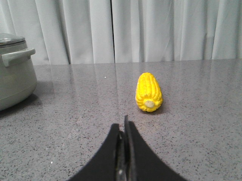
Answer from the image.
How far forward of the tool tip is the corn located at (148, 92), along the tool axis? Round it.
22cm.
By how much, and which way, is the corn located at (148, 92) off to the side of the gripper? Round it.
5cm right.
